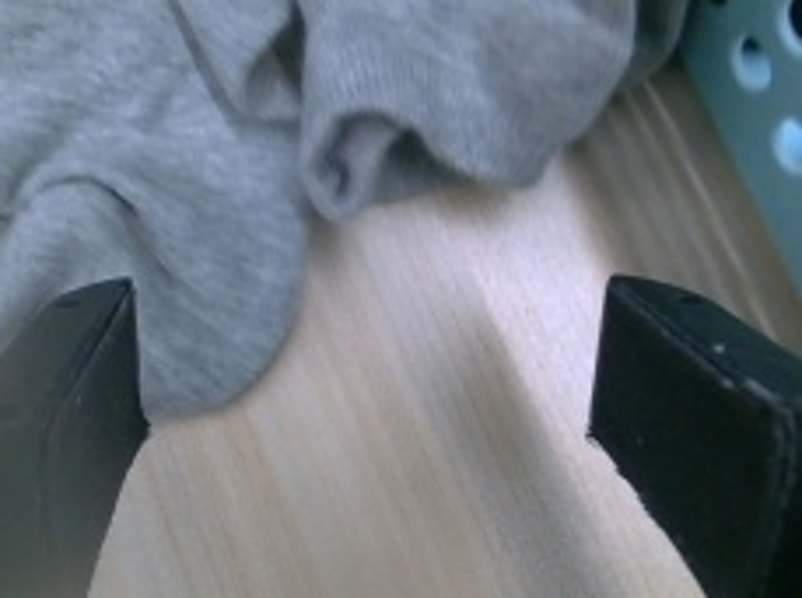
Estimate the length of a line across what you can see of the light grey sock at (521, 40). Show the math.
Physical span: about 6.1 cm
Edge pixels: (309, 40), (663, 40)
Span in the image = 663 - 309 = 354 px
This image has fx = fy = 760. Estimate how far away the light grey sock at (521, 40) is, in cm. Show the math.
Distance = focal length * physical span / span in the image = 760 * 6.1 / 354 = 13.1 cm
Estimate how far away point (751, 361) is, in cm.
7.5
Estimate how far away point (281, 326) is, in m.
0.140
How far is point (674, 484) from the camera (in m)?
0.083
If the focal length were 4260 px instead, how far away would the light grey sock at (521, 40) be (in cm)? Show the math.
Distance = focal length * physical span / span in the image = 4260 * 6.1 / 354 = 73.4 cm
